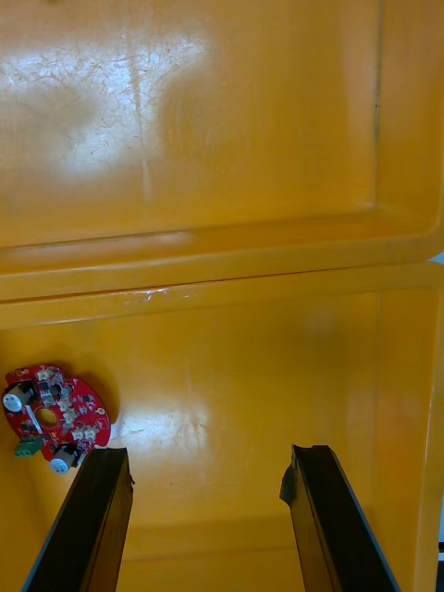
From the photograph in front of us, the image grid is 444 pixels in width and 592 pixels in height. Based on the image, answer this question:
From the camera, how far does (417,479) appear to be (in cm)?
24.1

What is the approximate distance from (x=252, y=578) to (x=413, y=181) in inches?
13.96

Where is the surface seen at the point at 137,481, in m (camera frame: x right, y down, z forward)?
(-0.066, 0.170, 0.316)

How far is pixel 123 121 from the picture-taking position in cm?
23.1

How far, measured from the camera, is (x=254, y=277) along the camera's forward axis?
19.5cm

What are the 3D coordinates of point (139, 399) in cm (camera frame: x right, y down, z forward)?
(-5.9, 9.0, 29.0)

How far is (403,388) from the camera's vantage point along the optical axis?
246 millimetres

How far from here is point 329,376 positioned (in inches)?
11.23

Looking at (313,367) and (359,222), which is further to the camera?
(313,367)

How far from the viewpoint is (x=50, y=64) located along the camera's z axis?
221mm

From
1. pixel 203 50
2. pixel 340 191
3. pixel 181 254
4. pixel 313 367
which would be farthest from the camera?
pixel 313 367

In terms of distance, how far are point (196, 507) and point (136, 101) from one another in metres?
0.332

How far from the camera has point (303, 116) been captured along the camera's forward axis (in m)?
0.230

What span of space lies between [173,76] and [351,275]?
0.529ft

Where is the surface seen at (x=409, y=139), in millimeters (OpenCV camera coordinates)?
(110, -83, 202)

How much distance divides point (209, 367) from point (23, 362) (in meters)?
0.145

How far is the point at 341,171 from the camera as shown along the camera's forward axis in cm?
24.0

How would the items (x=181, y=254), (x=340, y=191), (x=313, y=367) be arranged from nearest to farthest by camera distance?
(x=181, y=254), (x=340, y=191), (x=313, y=367)

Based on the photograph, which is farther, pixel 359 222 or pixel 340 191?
pixel 340 191

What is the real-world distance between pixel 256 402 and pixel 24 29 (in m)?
0.299

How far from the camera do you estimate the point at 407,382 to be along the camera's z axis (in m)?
0.241

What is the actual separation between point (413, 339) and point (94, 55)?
0.869 feet

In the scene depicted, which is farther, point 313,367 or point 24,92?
point 313,367
